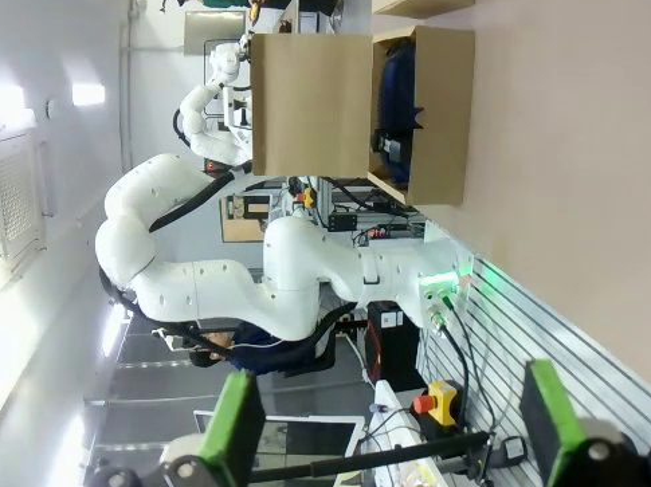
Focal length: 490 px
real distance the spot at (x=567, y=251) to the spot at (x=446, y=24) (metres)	0.407
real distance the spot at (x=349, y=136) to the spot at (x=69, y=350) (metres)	3.558
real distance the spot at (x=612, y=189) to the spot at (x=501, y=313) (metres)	0.482
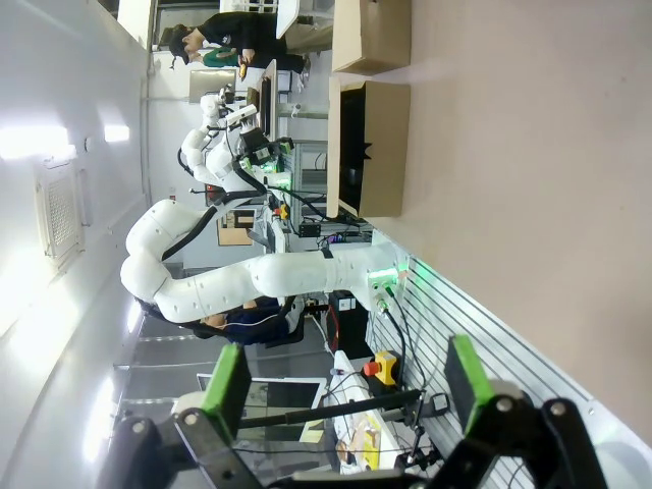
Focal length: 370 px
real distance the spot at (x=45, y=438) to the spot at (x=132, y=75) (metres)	4.532
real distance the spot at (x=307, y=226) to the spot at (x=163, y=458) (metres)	2.535
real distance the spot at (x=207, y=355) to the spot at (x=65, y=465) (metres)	2.229
